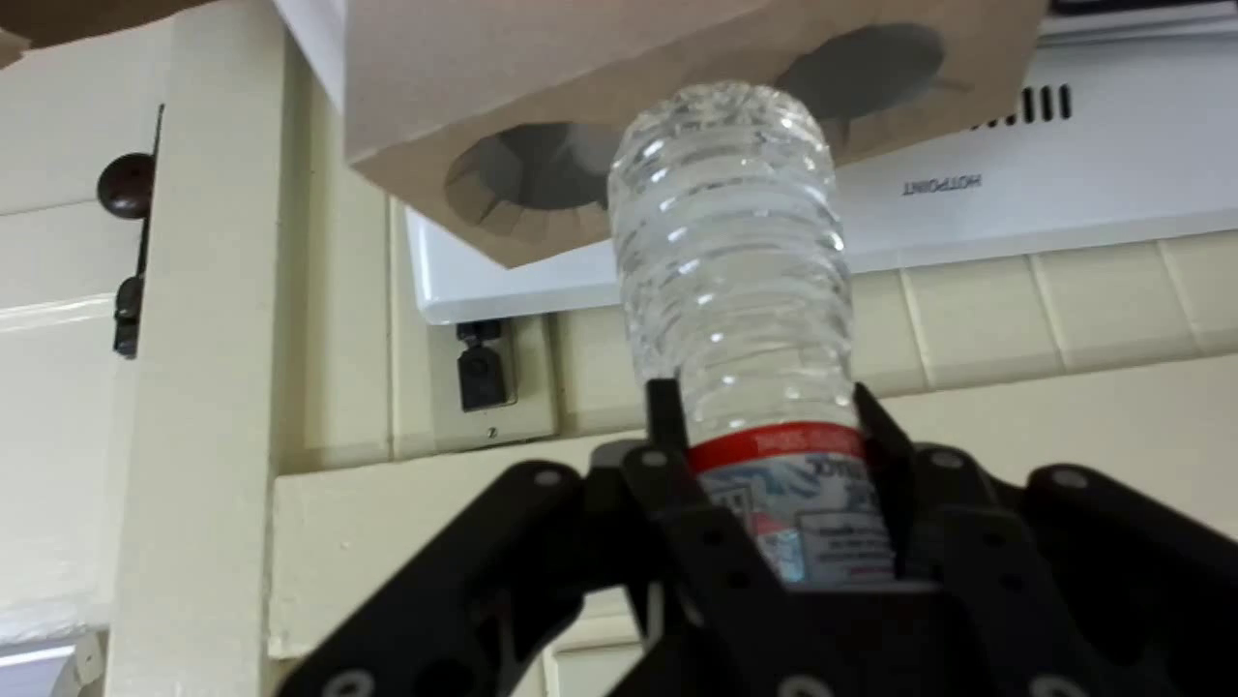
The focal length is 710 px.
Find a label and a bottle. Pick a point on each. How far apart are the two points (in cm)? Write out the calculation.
Label: at (803, 503), depth ≈ 12.7 cm
Bottle: at (734, 261), depth ≈ 15.5 cm
Gap across the image ≈ 4.8 cm
Depth gap = 15.5 - 12.7 = 2.8 cm
Straight-line distance = √(gap across the image² + depth gap²) = √(4.8² + 2.8²) = 5.6 cm
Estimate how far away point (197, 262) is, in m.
0.462
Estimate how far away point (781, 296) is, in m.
0.151
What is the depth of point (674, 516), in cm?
10.1
